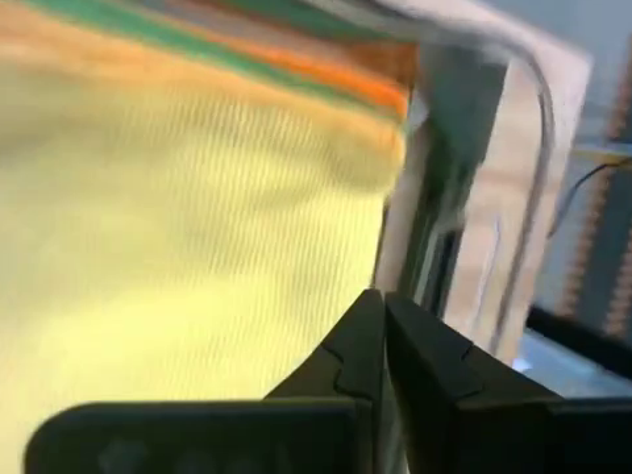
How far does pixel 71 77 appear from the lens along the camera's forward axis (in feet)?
0.492

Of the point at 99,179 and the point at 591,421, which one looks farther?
the point at 99,179

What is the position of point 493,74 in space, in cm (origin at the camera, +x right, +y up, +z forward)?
(9.4, 8.6, 21.9)

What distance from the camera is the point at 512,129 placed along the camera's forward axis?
26.0 cm

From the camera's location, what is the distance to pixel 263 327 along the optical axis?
0.692ft

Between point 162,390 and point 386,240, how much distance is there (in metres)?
0.128

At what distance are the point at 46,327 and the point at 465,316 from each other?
0.762ft

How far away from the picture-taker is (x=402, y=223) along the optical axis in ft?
0.747

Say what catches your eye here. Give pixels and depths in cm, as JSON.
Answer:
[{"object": "yellow towel", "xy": [131, 237], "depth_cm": 17.0}]

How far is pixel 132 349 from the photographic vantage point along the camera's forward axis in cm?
18.3

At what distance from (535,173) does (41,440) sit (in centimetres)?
30.4

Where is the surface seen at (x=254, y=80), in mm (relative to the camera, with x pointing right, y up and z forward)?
(-24, 63, 176)

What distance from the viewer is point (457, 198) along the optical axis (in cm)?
23.6

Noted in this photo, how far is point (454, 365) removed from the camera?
66 mm

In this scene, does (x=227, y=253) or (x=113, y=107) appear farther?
(x=227, y=253)

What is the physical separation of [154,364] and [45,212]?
2.98 inches

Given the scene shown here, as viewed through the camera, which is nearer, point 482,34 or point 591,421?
point 591,421

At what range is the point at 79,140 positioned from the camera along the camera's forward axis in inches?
6.10
